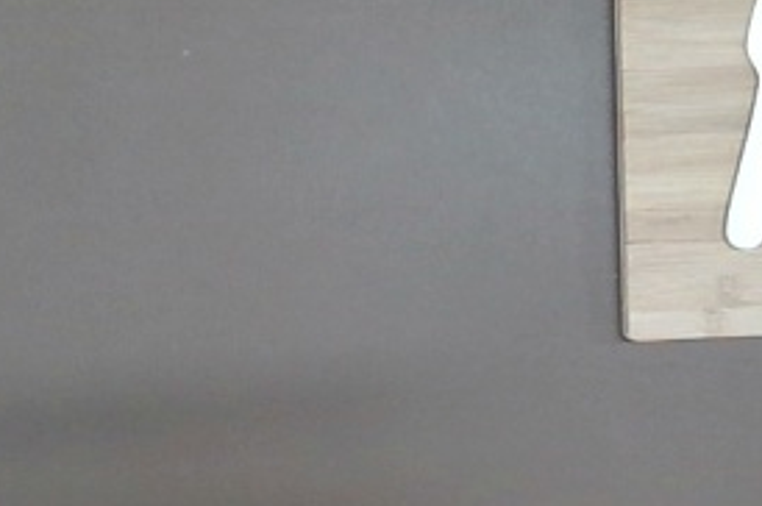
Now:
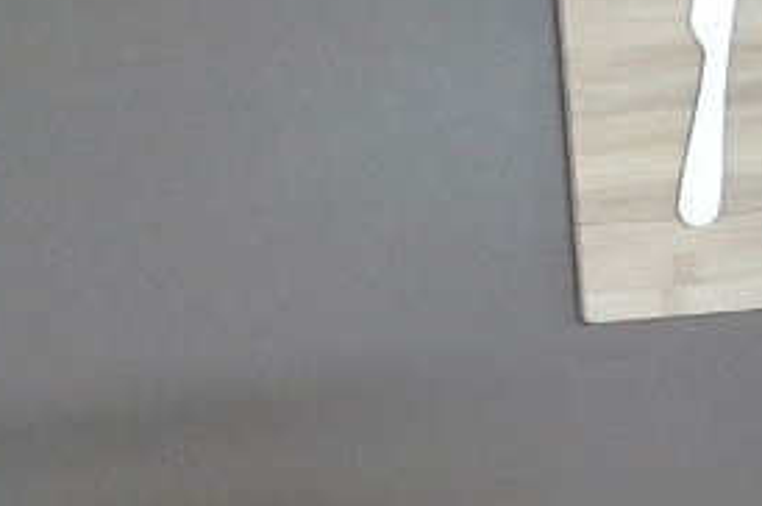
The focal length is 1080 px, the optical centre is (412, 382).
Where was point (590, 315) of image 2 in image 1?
[632, 333]
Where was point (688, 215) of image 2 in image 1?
[734, 238]
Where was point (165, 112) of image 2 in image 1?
[218, 112]
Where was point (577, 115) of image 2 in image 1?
[629, 133]
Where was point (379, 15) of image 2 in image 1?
[436, 25]
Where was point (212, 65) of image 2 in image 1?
[268, 67]
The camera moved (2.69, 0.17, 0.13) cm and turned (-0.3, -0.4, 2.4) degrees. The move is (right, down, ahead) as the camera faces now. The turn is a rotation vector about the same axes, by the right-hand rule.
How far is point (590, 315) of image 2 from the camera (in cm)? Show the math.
Same point in image 1: (632, 333)
Lens distortion: small
Corrected for the turn = (632, 333) rotated by (0.3, 0.4, -2.4) degrees = (638, 318)
Disparity in x = 638 - 590 = 48 px
Pixels from centre = 638 - 412 = 226 px
Depth = (focal length · move right - pixels from centre · move ahead) / disparity = (1080 · 2.69 - 226 · 0.13) / 48 = (2905.2 - 29.38) / 48 = 2875.82 / 48 = 59.9 cm
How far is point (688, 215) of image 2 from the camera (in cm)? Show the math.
Same point in image 1: (734, 238)
Lens distortion: small
Corrected for the turn = (734, 238) rotated by (0.3, 0.4, -2.4) degrees = (736, 218)
Disparity in x = 736 - 688 = 48 px
Pixels from centre = 736 - 412 = 324 px
Depth = (focal length · move right - pixels from centre · move ahead) / disparity = (1080 · 2.69 - 324 · 0.13) / 48 = (2905.2 - 42.12) / 48 = 2863.08 / 48 = 59.6 cm
